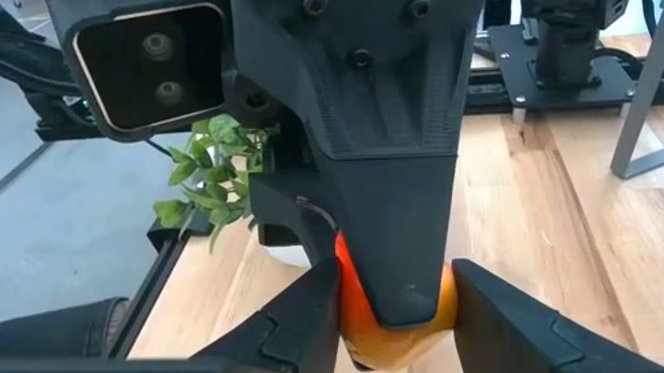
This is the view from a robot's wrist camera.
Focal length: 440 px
1. Could you estimate how far pixel [279, 255] is from the camera (inches)?
~13.2 in
2. Looking at this photo, is pixel [499, 305] farther from the camera than pixel [496, 73]?
No
3. Which one is more distant from the lens: pixel [342, 8] or pixel [242, 86]?
Pixel [242, 86]
4. What is the depth value of pixel [597, 46] (inches)?
~17.1 in
